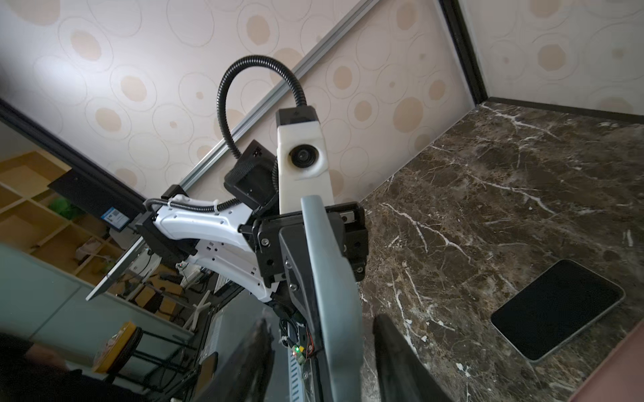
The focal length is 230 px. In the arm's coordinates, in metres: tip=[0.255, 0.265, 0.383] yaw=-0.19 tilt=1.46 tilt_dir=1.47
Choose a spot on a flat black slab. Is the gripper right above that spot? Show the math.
Flat black slab: pixel (557, 310)
Spot straight below the gripper: below the picture
Offset right in the picture ≈ 0.146 m
Offset up in the picture ≈ 0.122 m
Picture right, in the arm's axes = (cos(yaw), sin(yaw)) = (cos(-0.19), sin(-0.19)) = (0.982, -0.189)
Picture up, in the arm's axes = (-sin(yaw), cos(yaw)) = (0.189, 0.982)
Move = offset right × picture right + offset up × picture up = 0.146 × (0.982, -0.189) + 0.122 × (0.189, 0.982) = (0.166, 0.092) m
Goal = tip + move = (0.255, 0.265) + (0.166, 0.092) = (0.421, 0.357) m
Distance to move = √(0.166² + 0.092²) = 0.190 m
Lined up (within 0.02 m)? 0.190 ≥ 0.02, so no
